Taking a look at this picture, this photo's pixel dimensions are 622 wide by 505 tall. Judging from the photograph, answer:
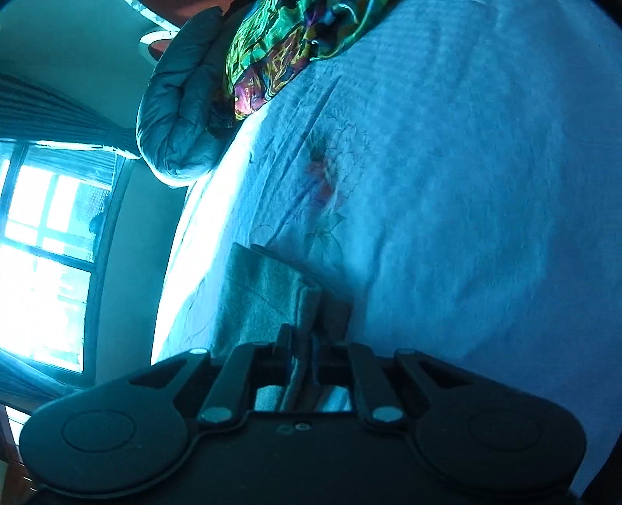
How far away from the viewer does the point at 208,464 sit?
0.138 ft

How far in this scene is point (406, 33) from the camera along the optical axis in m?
0.15

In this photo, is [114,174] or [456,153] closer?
[456,153]

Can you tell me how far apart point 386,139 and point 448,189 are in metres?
0.06

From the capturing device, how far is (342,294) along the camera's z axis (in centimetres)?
14.9

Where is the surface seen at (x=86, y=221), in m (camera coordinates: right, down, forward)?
(-1.675, -0.342, 1.745)

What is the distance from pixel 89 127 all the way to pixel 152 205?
0.66 metres

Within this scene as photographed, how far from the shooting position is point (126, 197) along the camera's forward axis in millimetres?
1494

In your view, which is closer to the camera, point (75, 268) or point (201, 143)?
point (201, 143)

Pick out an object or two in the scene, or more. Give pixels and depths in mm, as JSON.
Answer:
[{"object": "colourful patterned cloth", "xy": [287, 46], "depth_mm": 320}]

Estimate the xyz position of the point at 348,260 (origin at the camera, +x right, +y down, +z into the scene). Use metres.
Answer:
(0.023, -0.003, 0.155)

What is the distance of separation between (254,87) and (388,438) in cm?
50.2

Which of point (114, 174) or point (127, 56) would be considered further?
point (114, 174)

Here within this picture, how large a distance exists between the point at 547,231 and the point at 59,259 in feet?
7.03

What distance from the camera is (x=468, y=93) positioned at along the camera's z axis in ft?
0.34

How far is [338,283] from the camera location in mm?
158

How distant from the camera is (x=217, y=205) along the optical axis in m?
0.51

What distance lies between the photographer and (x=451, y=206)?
106 millimetres
